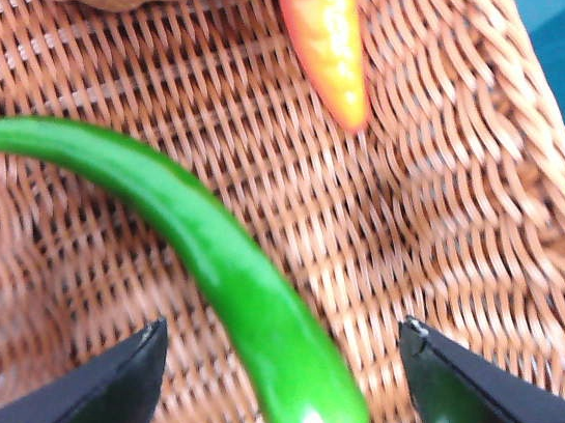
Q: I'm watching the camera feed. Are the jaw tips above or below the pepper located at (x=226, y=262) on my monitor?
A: below
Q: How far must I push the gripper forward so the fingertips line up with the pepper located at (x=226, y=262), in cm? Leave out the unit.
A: 2.0
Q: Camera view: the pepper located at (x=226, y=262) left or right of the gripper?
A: left
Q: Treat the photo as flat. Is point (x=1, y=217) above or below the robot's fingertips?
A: above
